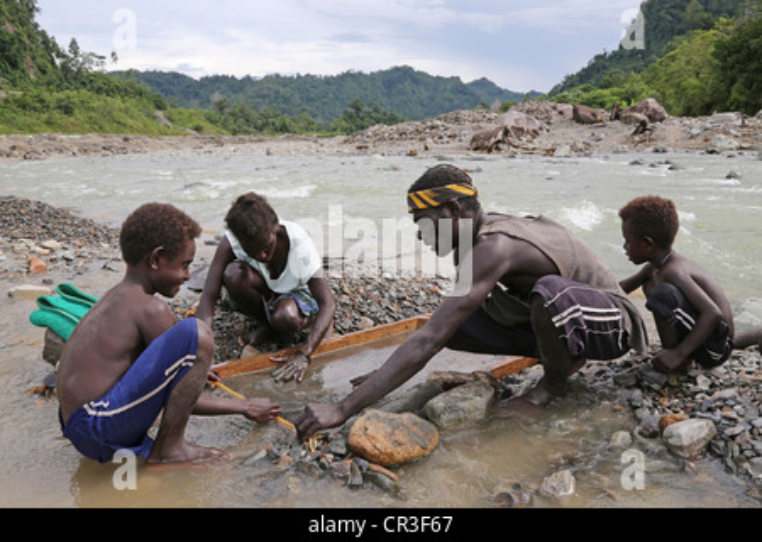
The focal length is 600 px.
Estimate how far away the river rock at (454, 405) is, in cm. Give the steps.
Opposite edges: (422, 413), (495, 391)
Actual span: about 32.7 cm
Span in pixels = sqrt((495 - 422)^2 + (413 - 391)^2) = 76 px
Distance from the camera = focal length * actual span / span in pixels = 600 * 32.7 / 76 = 258.2 cm
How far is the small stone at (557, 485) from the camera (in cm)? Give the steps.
Opposite edges: (539, 486), (575, 485)
Actual span: about 12.6 cm
Span in pixels = sqrt((575 - 539)^2 + (486 - 485)^2) = 36 px
Distance from the camera = focal length * actual span / span in pixels = 600 * 12.6 / 36 = 210.0 cm
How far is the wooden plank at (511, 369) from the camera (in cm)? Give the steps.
Opposite edges: (492, 374), (536, 359)
Actual span: about 24.2 cm
Span in pixels = sqrt((536 - 492)^2 + (374 - 359)^2) = 46 px
Distance from the camera = focal length * actual span / span in pixels = 600 * 24.2 / 46 = 315.7 cm
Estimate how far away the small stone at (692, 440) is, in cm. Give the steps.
Opposite edges: (662, 434), (715, 434)
Actual span: about 20.5 cm
Span in pixels = 715 - 662 = 53 px
Distance from the camera = focal length * actual span / span in pixels = 600 * 20.5 / 53 = 232.1 cm
